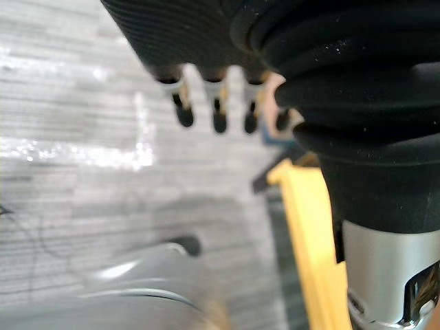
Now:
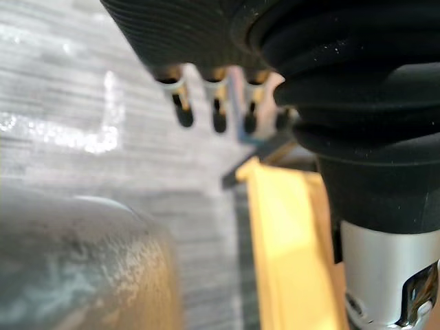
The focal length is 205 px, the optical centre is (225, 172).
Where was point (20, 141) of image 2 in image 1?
[67, 166]
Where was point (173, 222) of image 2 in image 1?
[210, 230]
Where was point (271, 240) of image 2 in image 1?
[313, 243]
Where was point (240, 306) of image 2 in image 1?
[283, 309]
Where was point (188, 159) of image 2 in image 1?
[217, 167]
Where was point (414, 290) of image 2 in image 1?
on the gripper
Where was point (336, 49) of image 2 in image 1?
on the gripper
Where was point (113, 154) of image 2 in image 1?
[149, 169]
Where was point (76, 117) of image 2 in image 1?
[113, 138]
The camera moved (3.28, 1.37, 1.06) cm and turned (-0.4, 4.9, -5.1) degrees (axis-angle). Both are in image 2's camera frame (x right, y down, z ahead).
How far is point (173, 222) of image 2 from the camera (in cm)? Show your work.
Match in image 1: (210, 230)
Lens distortion: small
With the camera's turn undone = (210, 230) rotated by (0.4, -4.9, 5.1) degrees = (187, 227)
Shift in x = 187 - 173 = 14 px
Pixels from centre = 187 - 225 = -38 px
Depth = (focal length * move right - pixels from centre * move ahead) / shift = (205 * 3.28 - (-38) * 1.06) / 14 = (672.4 - (-40.28)) / 14 = 712.68 / 14 = 50.9 cm
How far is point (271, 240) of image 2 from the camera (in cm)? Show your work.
Match in image 1: (313, 243)
Lens distortion: small
With the camera's turn undone = (313, 243) rotated by (0.4, -4.9, 5.1) degrees = (286, 246)
Shift in x = 286 - 271 = 15 px
Pixels from centre = 286 - 225 = 61 px
Depth = (focal length * move right - pixels from centre * move ahead) / shift = (205 * 3.28 - 61 * 1.06) / 15 = (672.4 - 64.66) / 15 = 607.74 / 15 = 40.5 cm
